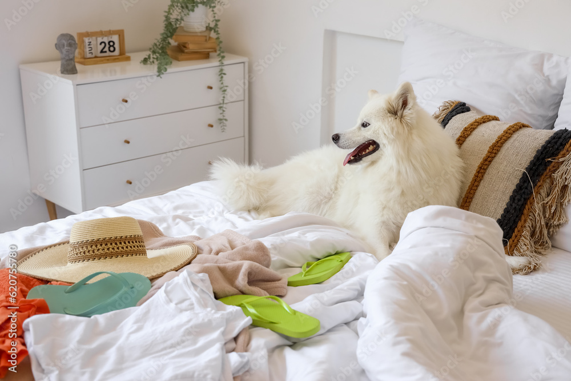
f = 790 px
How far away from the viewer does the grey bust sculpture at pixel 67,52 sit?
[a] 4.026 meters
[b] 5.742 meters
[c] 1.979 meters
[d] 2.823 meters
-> [d]
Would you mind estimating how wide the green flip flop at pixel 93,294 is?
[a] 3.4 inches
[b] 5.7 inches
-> [a]
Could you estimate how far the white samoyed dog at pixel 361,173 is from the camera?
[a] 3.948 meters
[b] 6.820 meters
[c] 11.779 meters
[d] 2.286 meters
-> [d]
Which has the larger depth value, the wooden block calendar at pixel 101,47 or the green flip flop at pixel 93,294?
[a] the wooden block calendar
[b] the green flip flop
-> [a]
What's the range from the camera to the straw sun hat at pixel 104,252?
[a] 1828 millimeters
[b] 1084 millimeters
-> [a]
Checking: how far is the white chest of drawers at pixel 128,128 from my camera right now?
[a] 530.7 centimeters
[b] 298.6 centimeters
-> [b]
